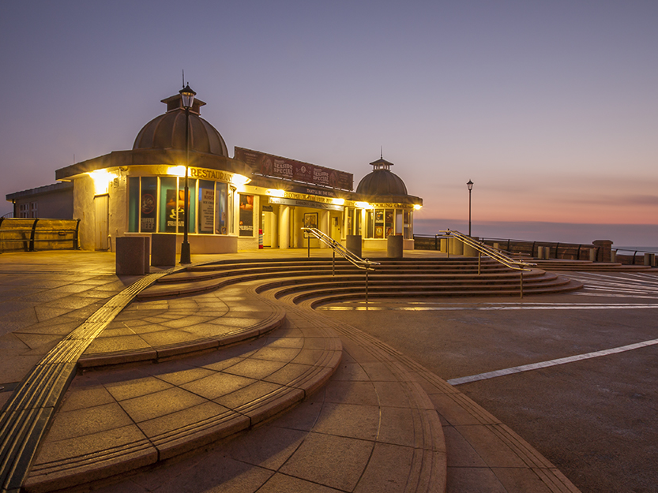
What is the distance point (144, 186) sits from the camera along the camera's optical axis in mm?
15303

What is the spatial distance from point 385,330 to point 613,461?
415 cm

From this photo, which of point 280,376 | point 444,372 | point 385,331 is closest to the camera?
point 280,376

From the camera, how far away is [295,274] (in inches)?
469

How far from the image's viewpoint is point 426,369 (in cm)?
494

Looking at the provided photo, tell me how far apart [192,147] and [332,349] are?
14530 millimetres

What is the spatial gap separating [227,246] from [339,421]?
1432 cm

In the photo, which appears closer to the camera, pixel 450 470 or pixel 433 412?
pixel 450 470

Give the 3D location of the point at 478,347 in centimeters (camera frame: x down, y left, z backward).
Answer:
(163, -239, -618)

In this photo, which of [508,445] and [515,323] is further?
[515,323]

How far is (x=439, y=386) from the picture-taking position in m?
4.36

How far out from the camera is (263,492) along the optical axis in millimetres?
2249

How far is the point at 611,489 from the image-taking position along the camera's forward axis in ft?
9.21

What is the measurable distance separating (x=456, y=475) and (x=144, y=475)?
2126 millimetres

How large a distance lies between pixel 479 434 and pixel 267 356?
2302 mm

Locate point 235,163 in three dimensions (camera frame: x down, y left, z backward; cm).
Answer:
(-361, 407, -1638)

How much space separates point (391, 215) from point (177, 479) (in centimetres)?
2661

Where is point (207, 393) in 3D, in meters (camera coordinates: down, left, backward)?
(1.28, 1.06, -3.27)

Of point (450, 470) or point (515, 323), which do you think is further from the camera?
point (515, 323)

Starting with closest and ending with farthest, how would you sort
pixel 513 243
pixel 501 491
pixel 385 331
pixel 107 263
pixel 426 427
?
pixel 501 491, pixel 426 427, pixel 385 331, pixel 107 263, pixel 513 243

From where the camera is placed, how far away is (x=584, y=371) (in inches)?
204

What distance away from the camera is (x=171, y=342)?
14.0 ft

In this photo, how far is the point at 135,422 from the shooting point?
2719mm
